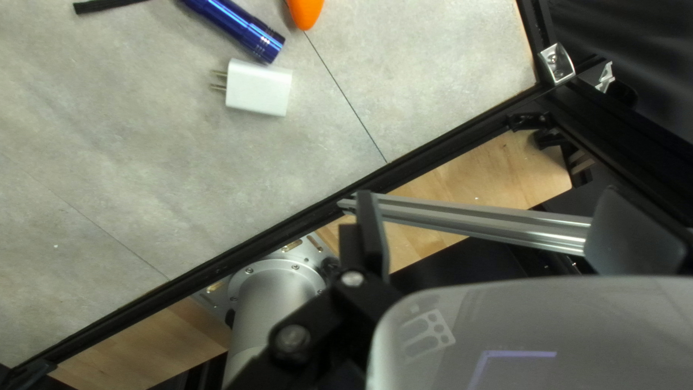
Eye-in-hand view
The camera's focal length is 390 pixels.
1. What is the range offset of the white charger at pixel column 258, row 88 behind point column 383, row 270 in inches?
8.3
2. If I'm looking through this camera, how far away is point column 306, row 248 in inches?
18.4
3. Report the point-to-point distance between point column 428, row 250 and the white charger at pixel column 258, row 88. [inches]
11.2
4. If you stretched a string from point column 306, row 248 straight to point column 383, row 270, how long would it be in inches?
14.1
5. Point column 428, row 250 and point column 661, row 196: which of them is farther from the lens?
point column 428, row 250
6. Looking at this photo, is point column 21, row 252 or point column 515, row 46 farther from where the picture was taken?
point column 21, row 252
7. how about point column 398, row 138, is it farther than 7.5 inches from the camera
Yes.
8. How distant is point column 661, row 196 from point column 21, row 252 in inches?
23.3
